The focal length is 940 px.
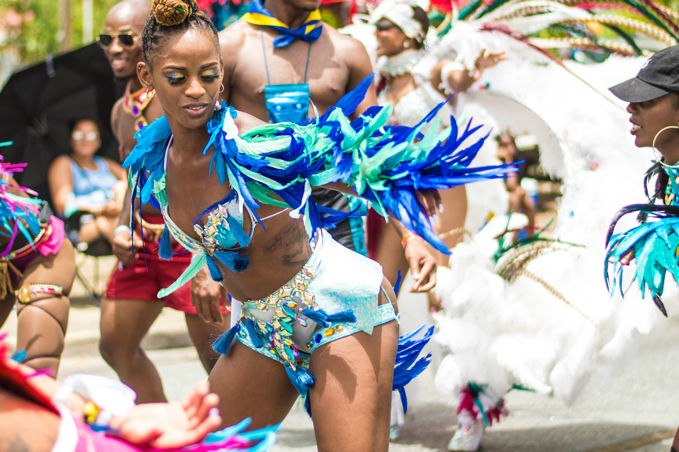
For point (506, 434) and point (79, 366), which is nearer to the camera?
point (506, 434)

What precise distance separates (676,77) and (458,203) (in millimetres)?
2506

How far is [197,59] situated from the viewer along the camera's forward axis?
252 centimetres

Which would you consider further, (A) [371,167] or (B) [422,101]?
(B) [422,101]

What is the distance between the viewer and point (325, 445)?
2.56m

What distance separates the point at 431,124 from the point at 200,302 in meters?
1.17

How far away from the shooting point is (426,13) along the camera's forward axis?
5662mm

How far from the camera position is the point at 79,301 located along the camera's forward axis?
8.54 metres

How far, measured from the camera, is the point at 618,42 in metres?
6.02

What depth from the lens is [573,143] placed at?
5.03 m

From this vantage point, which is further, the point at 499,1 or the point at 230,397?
the point at 499,1

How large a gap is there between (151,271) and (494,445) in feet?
6.69

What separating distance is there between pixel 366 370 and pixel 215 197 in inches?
24.9

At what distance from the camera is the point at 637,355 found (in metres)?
7.04

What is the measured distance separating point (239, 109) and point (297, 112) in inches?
10.9

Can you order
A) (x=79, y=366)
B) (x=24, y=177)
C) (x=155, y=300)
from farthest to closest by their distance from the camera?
(x=24, y=177) > (x=79, y=366) > (x=155, y=300)

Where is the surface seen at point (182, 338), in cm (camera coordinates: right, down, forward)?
(-124, 89, 743)

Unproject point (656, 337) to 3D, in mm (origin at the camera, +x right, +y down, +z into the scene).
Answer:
(2561, 900, 7593)

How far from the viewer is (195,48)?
2.52 metres

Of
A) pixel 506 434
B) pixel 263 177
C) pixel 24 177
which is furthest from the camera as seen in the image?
pixel 24 177

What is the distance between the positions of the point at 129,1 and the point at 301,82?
4.83 feet

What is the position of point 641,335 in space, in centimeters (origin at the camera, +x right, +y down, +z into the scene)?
(150, 54, 465)

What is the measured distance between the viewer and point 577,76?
506 cm
